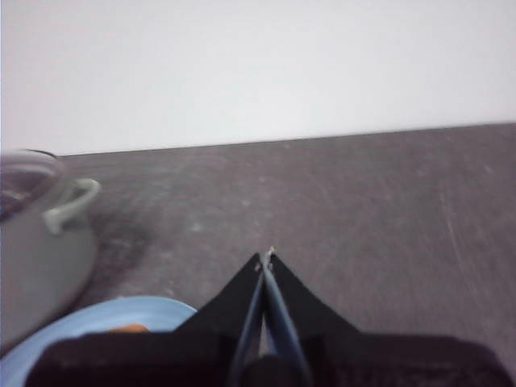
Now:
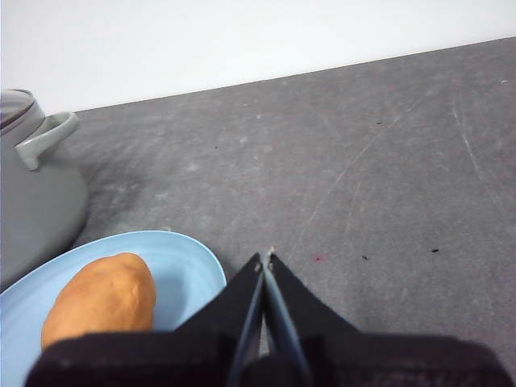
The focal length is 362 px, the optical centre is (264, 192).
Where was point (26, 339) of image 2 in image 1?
out of view
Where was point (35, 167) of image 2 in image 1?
[59, 233]
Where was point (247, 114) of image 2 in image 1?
[251, 176]
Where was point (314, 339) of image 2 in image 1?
on the gripper
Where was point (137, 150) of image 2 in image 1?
[144, 203]
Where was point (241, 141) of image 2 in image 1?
[244, 204]
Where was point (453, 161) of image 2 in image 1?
[438, 248]
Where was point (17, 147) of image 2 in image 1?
[44, 216]
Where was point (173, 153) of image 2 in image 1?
[179, 210]
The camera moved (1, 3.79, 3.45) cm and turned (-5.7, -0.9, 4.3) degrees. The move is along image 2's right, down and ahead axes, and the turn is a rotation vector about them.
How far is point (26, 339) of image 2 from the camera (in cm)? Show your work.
Match in image 1: out of view, so can't triangulate
Estimated depth ≈ 27.6 cm
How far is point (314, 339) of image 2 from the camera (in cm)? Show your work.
Match in image 1: it moves with the camera, so can't triangulate
Estimated depth ≈ 6.5 cm
